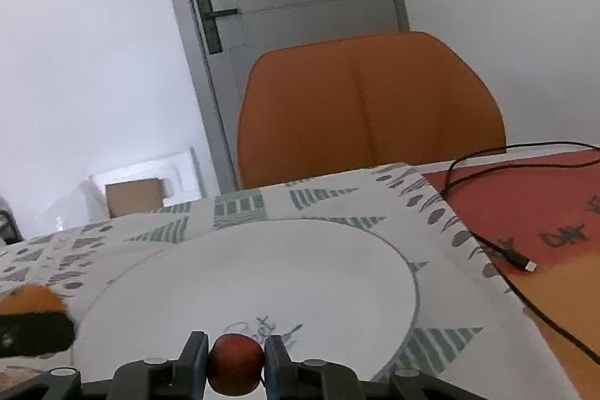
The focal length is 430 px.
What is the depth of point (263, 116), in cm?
59.4
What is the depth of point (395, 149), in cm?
56.5
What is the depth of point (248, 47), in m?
1.43
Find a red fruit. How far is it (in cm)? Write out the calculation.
Location: (236, 365)
Endpoints: (230, 396), (239, 334)
Apparent size = √((239 - 230)² + (396 - 334)²) = 63 px
Physical size ≈ 1.8 cm
Distance from the camera = focal length · physical size / apparent size = 430 · 1.8 / 63 = 12.3 cm
